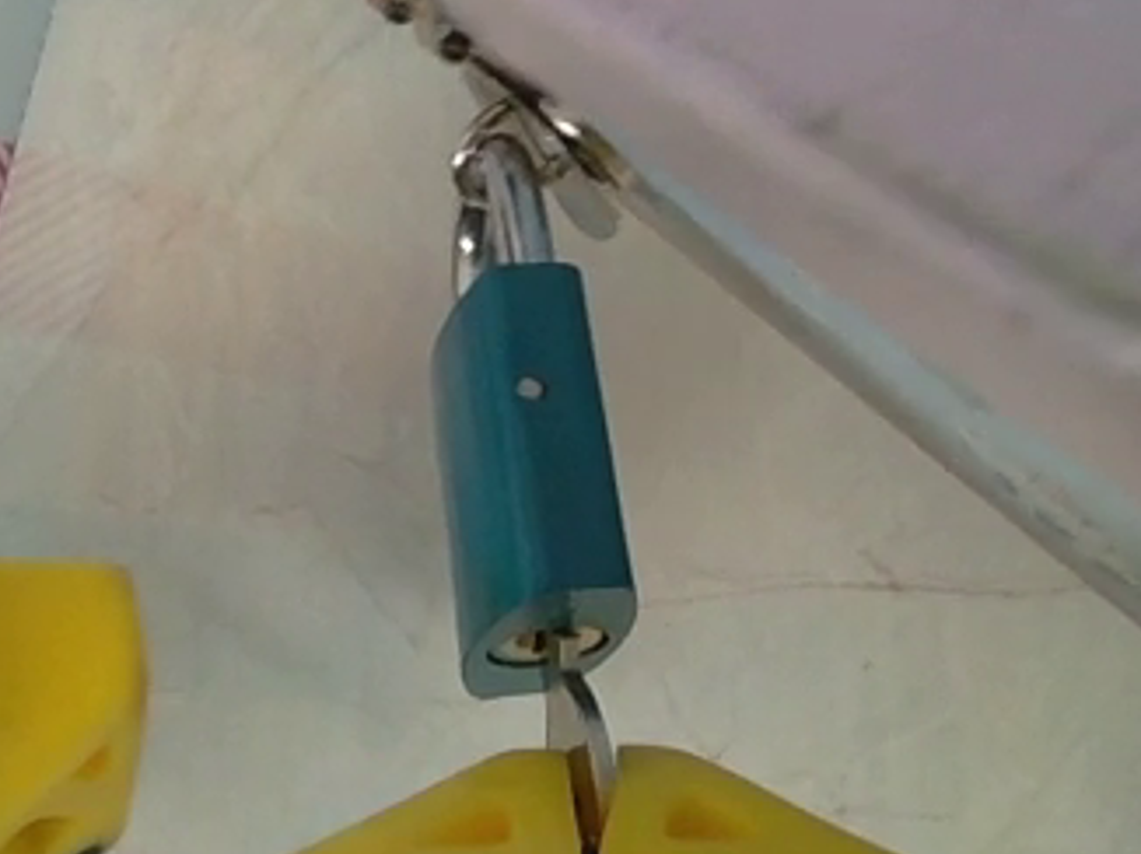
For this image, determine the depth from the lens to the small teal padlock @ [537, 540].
~89 mm

